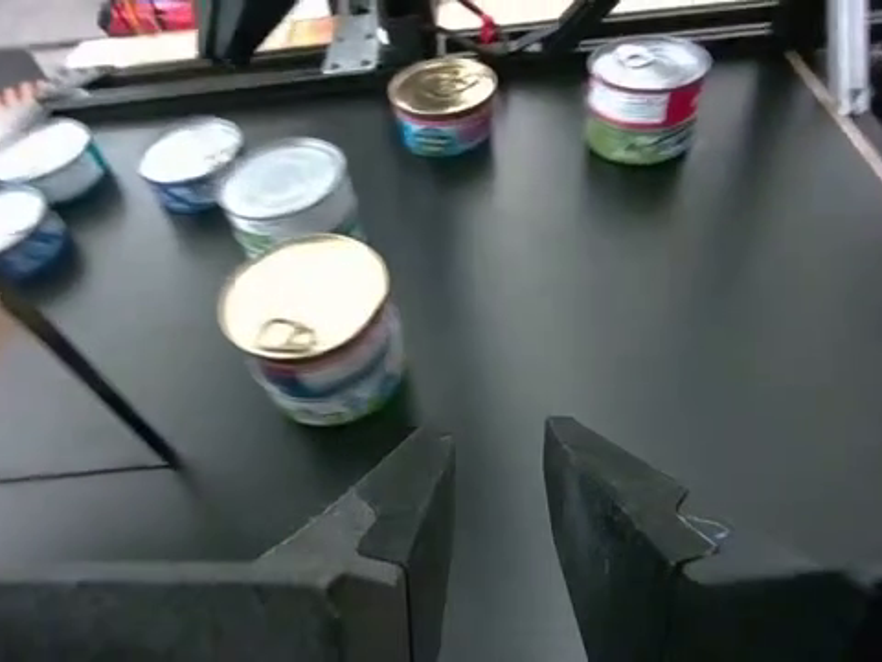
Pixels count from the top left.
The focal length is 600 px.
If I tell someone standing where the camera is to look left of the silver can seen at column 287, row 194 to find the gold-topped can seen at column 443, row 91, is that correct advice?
no
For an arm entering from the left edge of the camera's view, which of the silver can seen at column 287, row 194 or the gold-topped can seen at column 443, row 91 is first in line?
the silver can
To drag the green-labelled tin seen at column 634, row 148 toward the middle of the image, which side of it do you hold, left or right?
left
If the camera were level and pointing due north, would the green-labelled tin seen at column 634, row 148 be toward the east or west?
east
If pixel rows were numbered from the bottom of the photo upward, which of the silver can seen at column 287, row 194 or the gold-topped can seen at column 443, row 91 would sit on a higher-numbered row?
the gold-topped can
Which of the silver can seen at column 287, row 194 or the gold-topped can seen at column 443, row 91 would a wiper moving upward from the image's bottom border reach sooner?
the silver can
